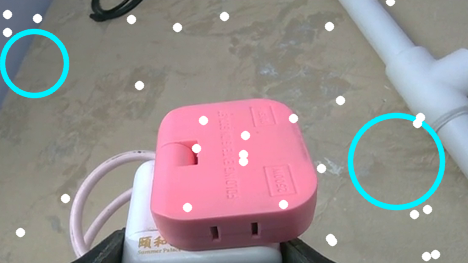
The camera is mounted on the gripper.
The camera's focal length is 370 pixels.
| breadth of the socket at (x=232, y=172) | 0.053 m. |
